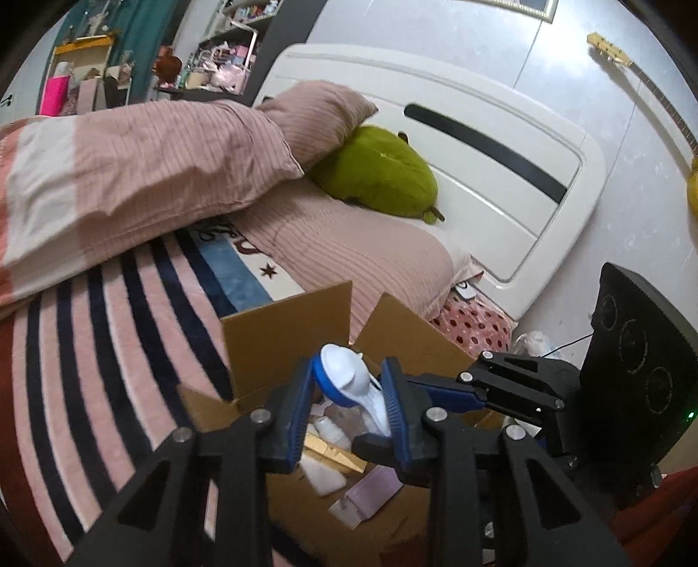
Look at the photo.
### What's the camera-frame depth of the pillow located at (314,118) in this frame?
Roughly 47.5 cm.

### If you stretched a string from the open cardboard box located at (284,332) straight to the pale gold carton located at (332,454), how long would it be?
Roughly 14.5 cm.

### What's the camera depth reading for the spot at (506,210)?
Roughly 58.6 cm.

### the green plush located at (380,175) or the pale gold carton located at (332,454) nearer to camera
The pale gold carton.

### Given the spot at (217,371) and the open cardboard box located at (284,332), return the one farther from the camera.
The spot at (217,371).

